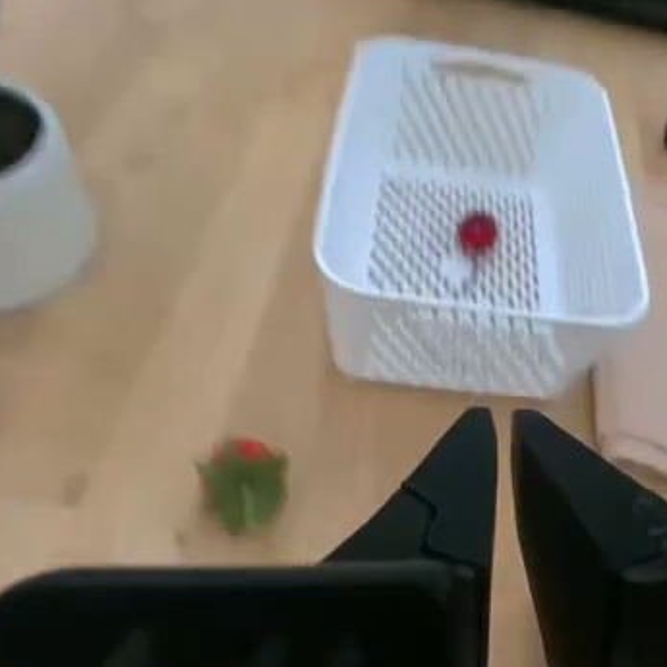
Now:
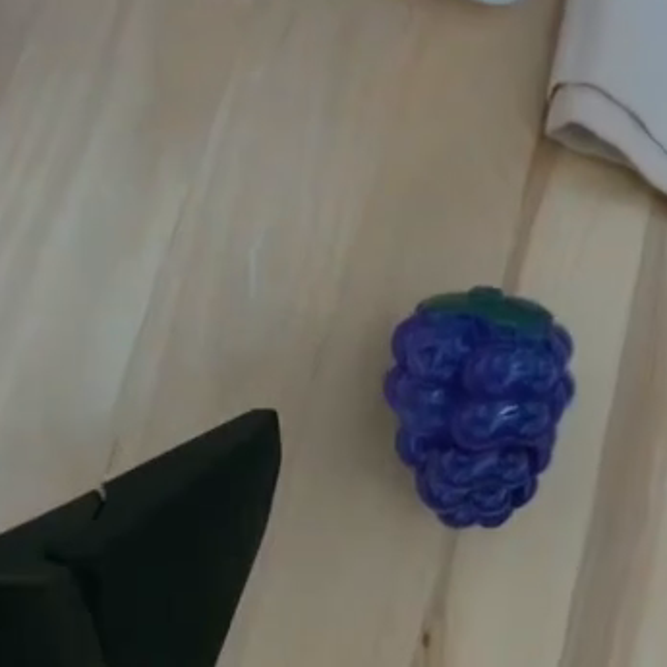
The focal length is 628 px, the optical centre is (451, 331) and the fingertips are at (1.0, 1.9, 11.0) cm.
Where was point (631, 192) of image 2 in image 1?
out of view
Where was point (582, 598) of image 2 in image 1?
out of view
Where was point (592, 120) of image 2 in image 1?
[629, 454]
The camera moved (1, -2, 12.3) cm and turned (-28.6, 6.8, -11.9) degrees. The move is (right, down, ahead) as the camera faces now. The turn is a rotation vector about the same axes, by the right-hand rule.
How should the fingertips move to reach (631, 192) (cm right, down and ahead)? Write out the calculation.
Match in image 1: out of view, so can't triangulate
Depth by eye ≈ 21.3 cm
Right of the camera = (x - centre x) × depth / focal length = (631 - 451) × 21.3 / 628 = 6.1 cm
Down from the camera = (y - centre y) × depth / focal length = (192 - 331) × 21.3 / 628 = -4.7 cm
Offset = (right, down, depth) - fingertips = (6.1, -4.7, 21.3) - (1.0, 1.9, 11.0) = (5.1, -6.6, 10.3) cm
Would the fingertips close on that exact spot? no
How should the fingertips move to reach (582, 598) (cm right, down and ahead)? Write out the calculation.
Match in image 1: out of view, so can't triangulate
Depth by eye ≈ 19.7 cm
Right of the camera = (x - centre x) × depth / focal length = (582 - 451) × 19.7 / 628 = 4.1 cm
Down from the camera = (y - centre y) × depth / focal length = (598 - 331) × 19.7 / 628 = 8.4 cm
Offset = (right, down, depth) - fingertips = (4.1, 8.4, 19.7) - (1.0, 1.9, 11.0) = (3.1, 6.5, 8.7) cm
Would the fingertips close on that exact spot? no
